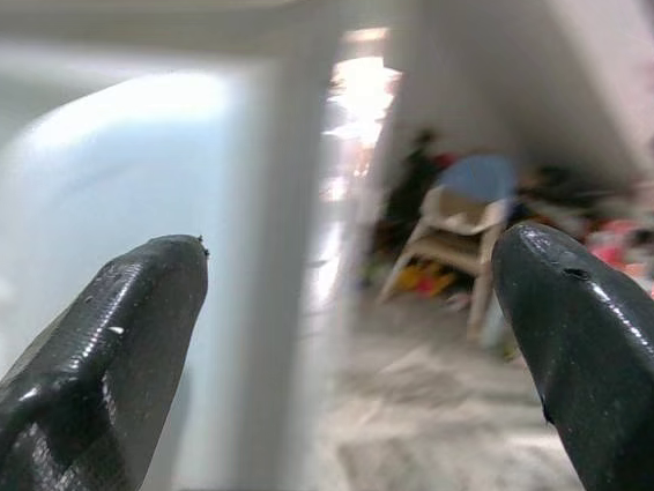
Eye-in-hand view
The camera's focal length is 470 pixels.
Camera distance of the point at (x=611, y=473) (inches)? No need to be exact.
3 in.
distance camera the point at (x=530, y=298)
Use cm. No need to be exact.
9 cm.
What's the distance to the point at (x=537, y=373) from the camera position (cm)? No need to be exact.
9 cm.
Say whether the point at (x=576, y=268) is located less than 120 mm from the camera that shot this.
Yes.
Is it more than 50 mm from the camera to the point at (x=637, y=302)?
Yes.
